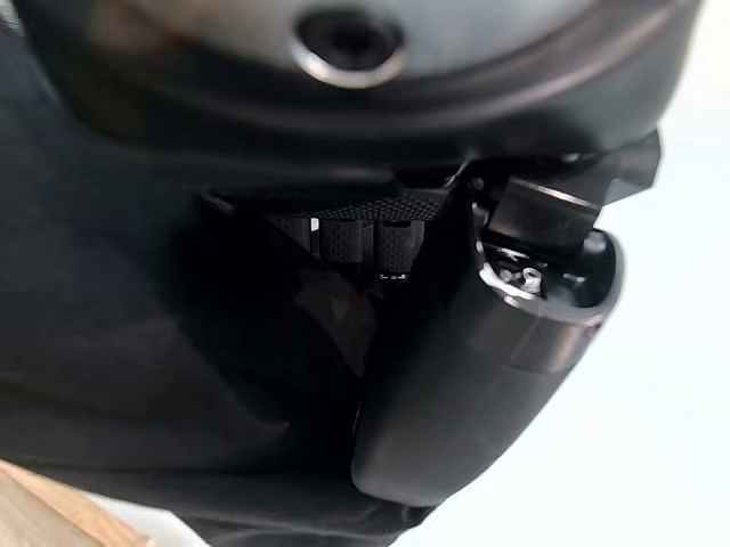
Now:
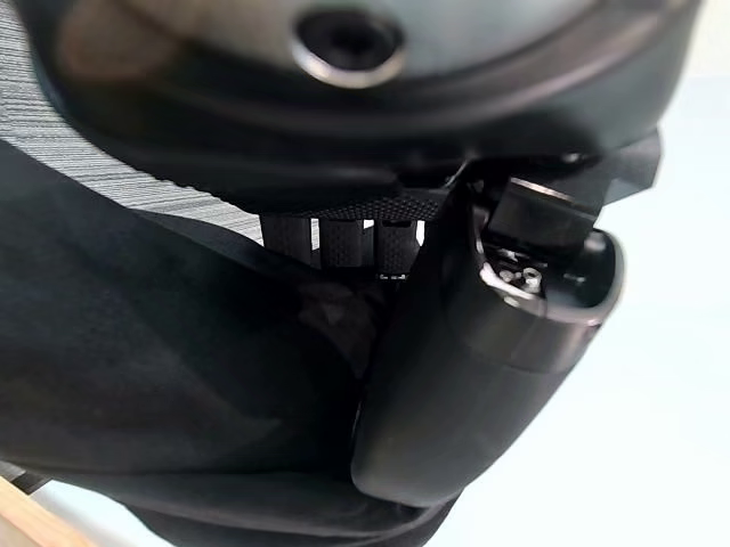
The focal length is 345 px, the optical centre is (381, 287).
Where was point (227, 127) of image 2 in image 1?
on the gripper
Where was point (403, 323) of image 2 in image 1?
on the gripper
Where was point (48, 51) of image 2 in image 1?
on the gripper
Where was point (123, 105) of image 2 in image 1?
on the gripper
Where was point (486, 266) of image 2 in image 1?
on the gripper
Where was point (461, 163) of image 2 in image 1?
on the gripper
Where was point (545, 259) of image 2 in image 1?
on the gripper
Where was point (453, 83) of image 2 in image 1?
on the gripper
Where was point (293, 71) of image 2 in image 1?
on the gripper
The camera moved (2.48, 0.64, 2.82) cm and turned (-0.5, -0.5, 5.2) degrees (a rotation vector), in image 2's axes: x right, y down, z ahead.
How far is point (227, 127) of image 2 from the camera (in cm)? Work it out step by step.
In image 1: it moves with the camera, so can't triangulate
Depth by eye ≈ 6.2 cm
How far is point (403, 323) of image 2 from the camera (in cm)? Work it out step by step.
In image 1: it moves with the camera, so can't triangulate
Depth by eye ≈ 8.3 cm
